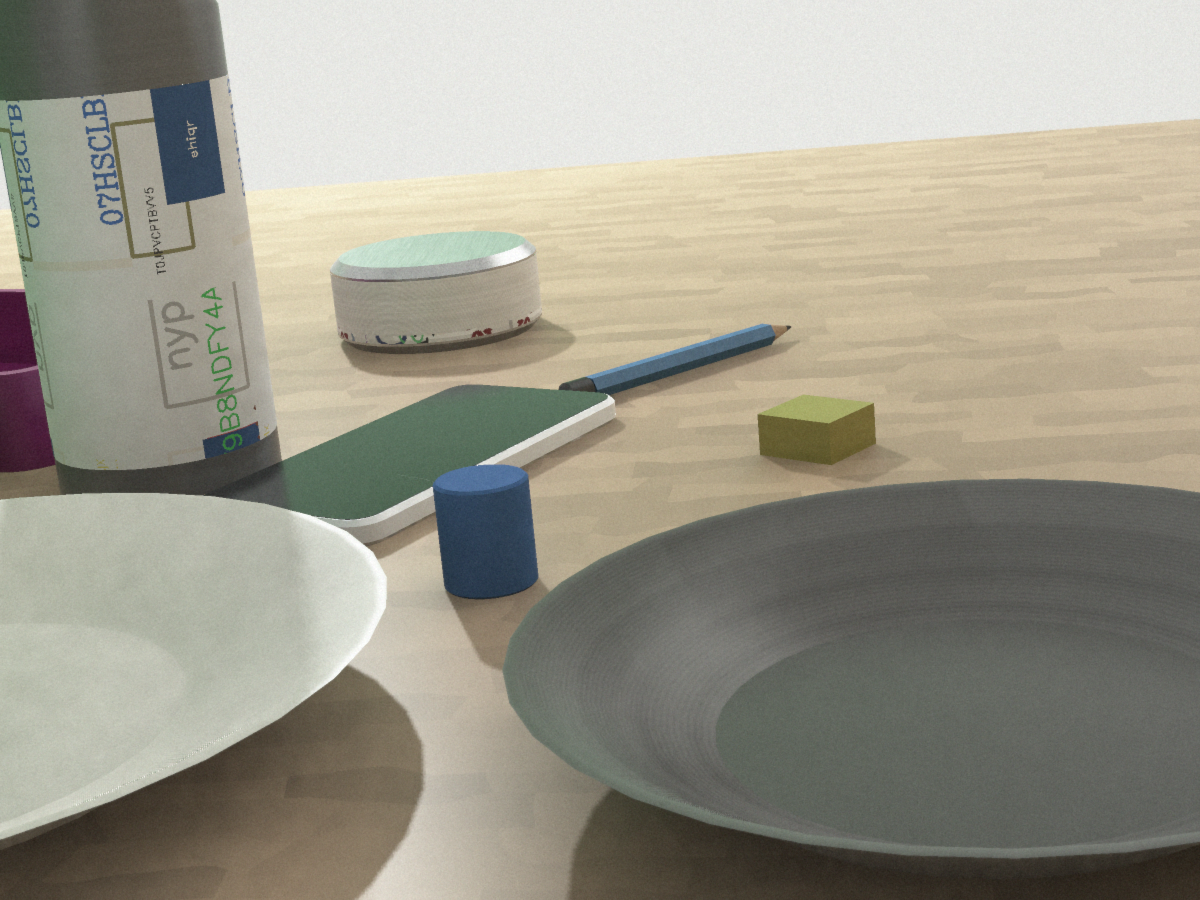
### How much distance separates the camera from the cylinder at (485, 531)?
Approx. 47.2 cm.

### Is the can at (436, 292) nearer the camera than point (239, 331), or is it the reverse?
Point (239, 331).

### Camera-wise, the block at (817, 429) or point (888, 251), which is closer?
The block at (817, 429).

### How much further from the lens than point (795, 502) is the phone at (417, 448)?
Approx. 13.6 cm.

